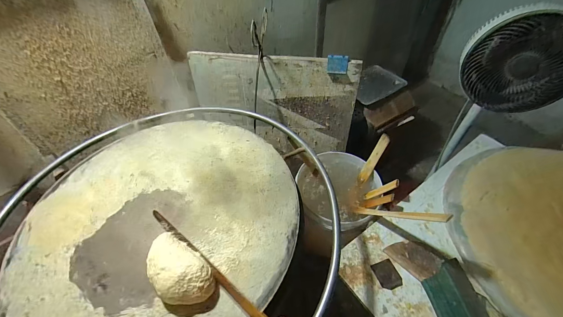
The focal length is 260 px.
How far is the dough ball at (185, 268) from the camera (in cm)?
49.9
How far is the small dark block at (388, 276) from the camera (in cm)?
69.5
